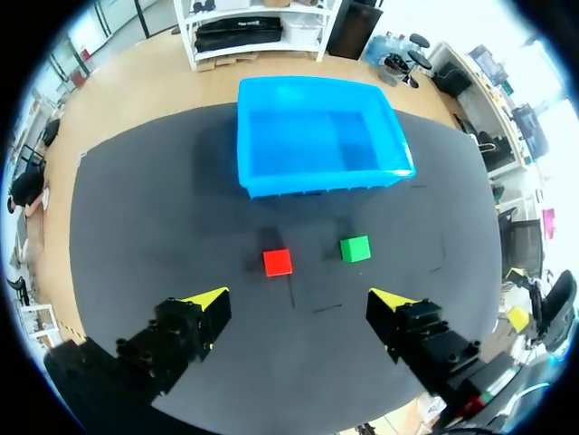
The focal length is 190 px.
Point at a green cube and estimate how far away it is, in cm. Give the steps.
Position in the image: (355, 247)
Opposite edges: (353, 237), (358, 261)
Apparent size = sqrt((358 - 353)^2 + (261 - 237)^2) = 25 px
Real size ≈ 3.1 cm
Depth = focal length * real size / apparent size = 190 * 3.1 / 25 = 23.6 cm
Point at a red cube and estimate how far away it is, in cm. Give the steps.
Position in the image: (278, 263)
Opposite edges: (276, 249), (279, 275)
Apparent size = sqrt((279 - 276)^2 + (275 - 249)^2) = 26 px
Real size ≈ 3.1 cm
Depth = focal length * real size / apparent size = 190 * 3.1 / 26 = 22.7 cm
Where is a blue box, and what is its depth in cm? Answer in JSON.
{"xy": [317, 134], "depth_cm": 27.8}
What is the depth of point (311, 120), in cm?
28.0
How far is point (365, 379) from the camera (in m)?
0.227
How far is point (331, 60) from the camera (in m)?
1.268
